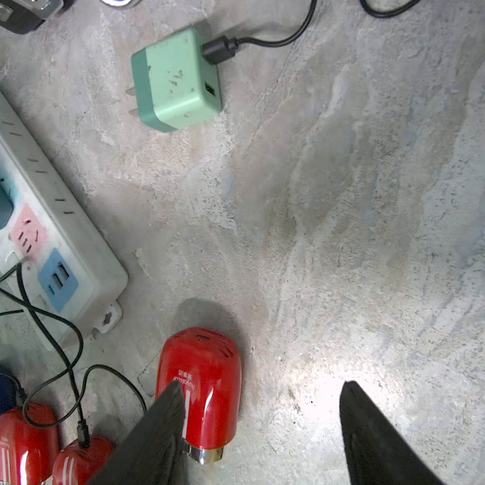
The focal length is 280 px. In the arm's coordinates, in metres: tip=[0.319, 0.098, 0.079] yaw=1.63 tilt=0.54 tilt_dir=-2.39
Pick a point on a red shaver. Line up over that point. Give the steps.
Red shaver: at (200, 357)
Where the gripper would land: (305, 323)
Gap right in the image ~ -0.056 m
Gap up in the image ~ -0.018 m
Image right, in the arm's axes = (cos(yaw), sin(yaw)) = (cos(1.63), sin(1.63)) = (-0.059, 0.998)
Image up, in the arm's axes = (-sin(yaw), cos(yaw)) = (-0.998, -0.059)
Move = gap right * image right + gap up * image up = -0.056 * (-0.059, 0.998) + (-0.018) * (-0.998, -0.059) = (0.021, -0.055) m
Target = tip + move = (0.319, 0.098) + (0.021, -0.055) = (0.340, 0.043) m
Length of the move = sqrt(0.021**2 + (-0.055)**2) = 0.059 m
Lined up already (within 0.02 m)? 0.059 >= 0.02, so no
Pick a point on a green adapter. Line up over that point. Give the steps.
Green adapter: at (176, 79)
Where the gripper would land: (305, 323)
Gap right in the image ~ -0.071 m
Gap up in the image ~ 0.132 m
Image right, in the arm's axes = (cos(yaw), sin(yaw)) = (cos(1.63), sin(1.63)) = (-0.059, 0.998)
Image up, in the arm's axes = (-sin(yaw), cos(yaw)) = (-0.998, -0.059)
Move = gap right * image right + gap up * image up = -0.071 * (-0.059, 0.998) + 0.132 * (-0.998, -0.059) = (-0.128, -0.079) m
Target = tip + move = (0.319, 0.098) + (-0.128, -0.079) = (0.191, 0.019) m
Length of the move = sqrt((-0.128)**2 + (-0.079)**2) = 0.150 m
Lined up already (within 0.02 m)? 0.150 >= 0.02, so no
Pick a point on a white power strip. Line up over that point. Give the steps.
White power strip: at (75, 277)
Where the gripper would land: (305, 323)
Gap right in the image ~ -0.156 m
Gap up in the image ~ 0.020 m
Image right, in the arm's axes = (cos(yaw), sin(yaw)) = (cos(1.63), sin(1.63)) = (-0.059, 0.998)
Image up, in the arm's axes = (-sin(yaw), cos(yaw)) = (-0.998, -0.059)
Move = gap right * image right + gap up * image up = -0.156 * (-0.059, 0.998) + 0.020 * (-0.998, -0.059) = (-0.011, -0.157) m
Target = tip + move = (0.319, 0.098) + (-0.011, -0.157) = (0.308, -0.059) m
Length of the move = sqrt((-0.011)**2 + (-0.157)**2) = 0.157 m
Lined up already (within 0.02 m)? 0.157 >= 0.02, so no
